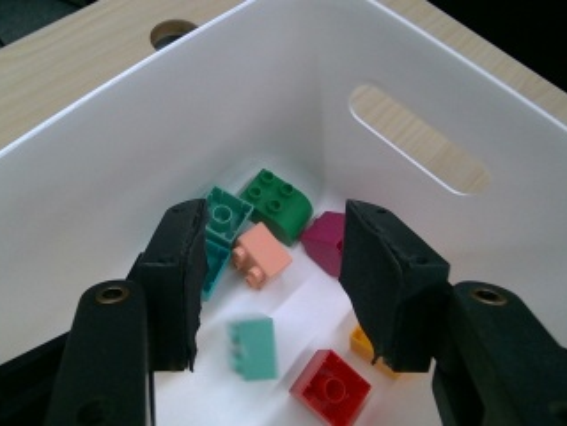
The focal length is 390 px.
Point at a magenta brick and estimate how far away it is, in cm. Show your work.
Pixel: (326, 242)
Endpoints: (319, 267), (324, 212)
Size in pixels = sqrt((324 - 319)**2 + (267 - 212)**2) = 55 px
Real size ~ 3.8 cm
Distance = focal length * real size / size in pixels = 390 * 3.8 / 55 = 26.9 cm
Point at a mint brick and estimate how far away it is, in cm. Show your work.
Pixel: (254, 348)
Endpoints: (250, 316), (254, 380)
Size in pixels = sqrt((254 - 250)**2 + (380 - 316)**2) = 64 px
Real size ~ 3.7 cm
Distance = focal length * real size / size in pixels = 390 * 3.7 / 64 = 22.5 cm
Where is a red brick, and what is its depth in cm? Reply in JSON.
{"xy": [328, 387], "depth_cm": 22.1}
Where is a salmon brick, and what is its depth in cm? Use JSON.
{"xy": [263, 256], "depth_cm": 23.3}
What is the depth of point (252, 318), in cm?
24.9
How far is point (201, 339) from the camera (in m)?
0.241
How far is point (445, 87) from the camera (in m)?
0.173
